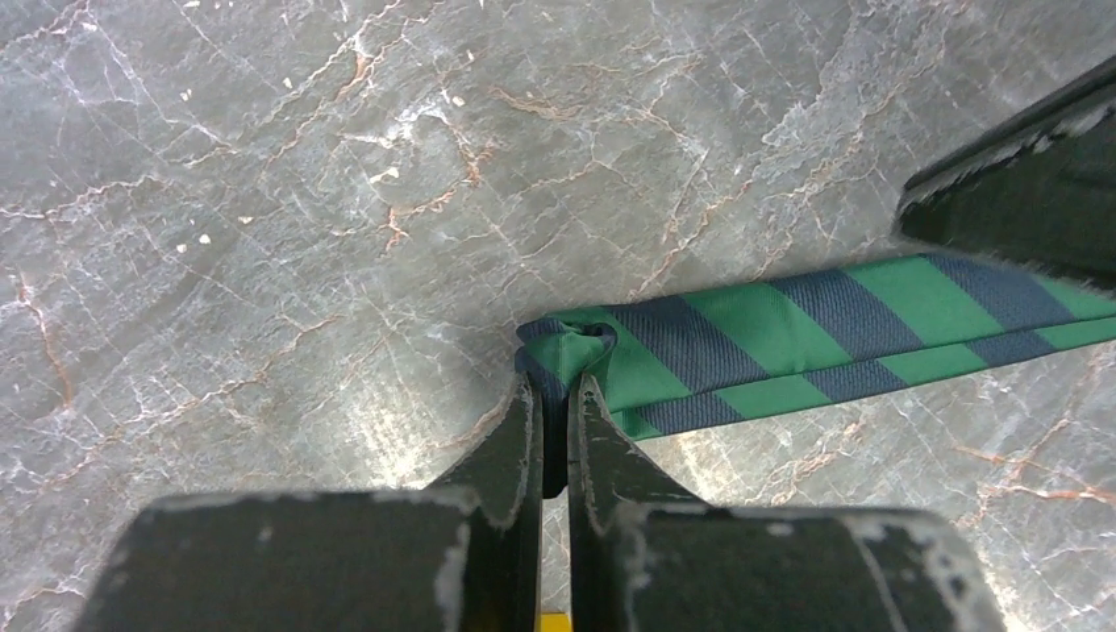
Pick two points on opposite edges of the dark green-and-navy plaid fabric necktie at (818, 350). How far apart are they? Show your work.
Real span ≈ 4.5 cm
Edge pixels: (806, 274), (828, 403)
Span in pixels = √((828 − 806)² + (403 − 274)²) = 131 px
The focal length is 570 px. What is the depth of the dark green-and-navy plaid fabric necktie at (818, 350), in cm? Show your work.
Depth = focal length × real span / span in pixels = 570 × 4.5 / 131 = 19.6 cm
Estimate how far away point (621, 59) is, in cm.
19.2
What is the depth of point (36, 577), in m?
0.166
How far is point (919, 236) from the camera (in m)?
0.140
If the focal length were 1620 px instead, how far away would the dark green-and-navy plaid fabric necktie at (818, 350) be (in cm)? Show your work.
Depth = focal length × real span / span in pixels = 1620 × 4.5 / 131 = 55.6 cm
